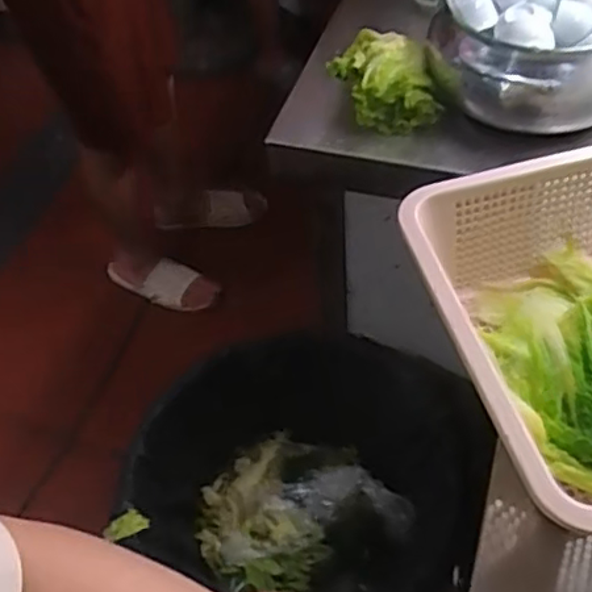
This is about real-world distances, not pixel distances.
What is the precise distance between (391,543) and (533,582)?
0.596m

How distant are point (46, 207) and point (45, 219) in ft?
0.131

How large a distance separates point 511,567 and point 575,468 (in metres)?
0.071

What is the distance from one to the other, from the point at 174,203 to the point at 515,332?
117.6cm

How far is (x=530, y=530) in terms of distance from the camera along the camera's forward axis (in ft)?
1.504

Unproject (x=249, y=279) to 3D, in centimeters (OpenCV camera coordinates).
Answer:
(-11.1, -4.0, 174.6)

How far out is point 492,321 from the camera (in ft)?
1.775

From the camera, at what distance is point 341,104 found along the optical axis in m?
0.774

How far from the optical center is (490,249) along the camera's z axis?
548 mm

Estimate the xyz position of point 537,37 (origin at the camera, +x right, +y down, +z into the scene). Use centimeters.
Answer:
(21.6, -23.2, 65.0)

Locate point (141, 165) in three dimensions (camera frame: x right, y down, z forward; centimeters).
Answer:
(-31.4, -26.7, 148.3)

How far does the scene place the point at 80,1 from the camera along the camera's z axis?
1044 millimetres

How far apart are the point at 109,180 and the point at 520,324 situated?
46.68 inches

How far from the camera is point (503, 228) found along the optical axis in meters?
0.539

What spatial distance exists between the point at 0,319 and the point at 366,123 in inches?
61.63

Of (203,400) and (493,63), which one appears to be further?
(203,400)

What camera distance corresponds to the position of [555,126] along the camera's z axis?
69.2 centimetres

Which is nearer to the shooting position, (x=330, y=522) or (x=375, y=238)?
(x=375, y=238)

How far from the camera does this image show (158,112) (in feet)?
4.402

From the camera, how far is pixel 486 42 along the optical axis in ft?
2.305

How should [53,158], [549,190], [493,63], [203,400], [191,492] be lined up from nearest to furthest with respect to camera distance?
[549,190], [493,63], [203,400], [191,492], [53,158]

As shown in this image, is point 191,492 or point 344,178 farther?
point 191,492

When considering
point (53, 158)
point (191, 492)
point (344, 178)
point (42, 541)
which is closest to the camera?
point (42, 541)
